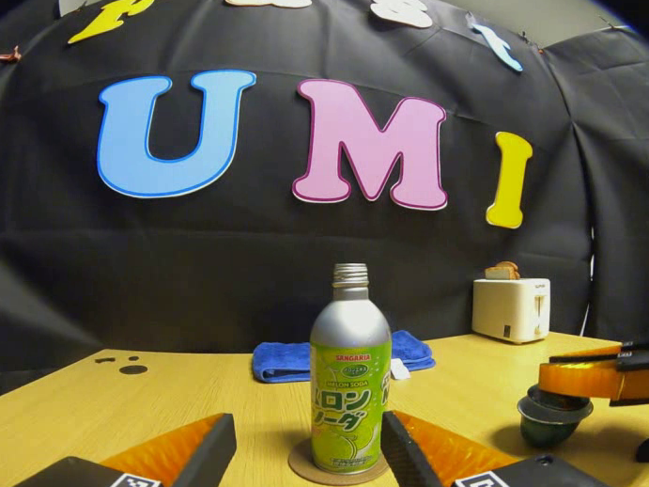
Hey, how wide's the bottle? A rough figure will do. Looks like 5 cm.
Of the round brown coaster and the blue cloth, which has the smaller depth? It looks like the round brown coaster is nearer.
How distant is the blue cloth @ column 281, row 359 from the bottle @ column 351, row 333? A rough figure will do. roughly 34 cm
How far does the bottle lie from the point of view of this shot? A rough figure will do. Looks like 19 cm.
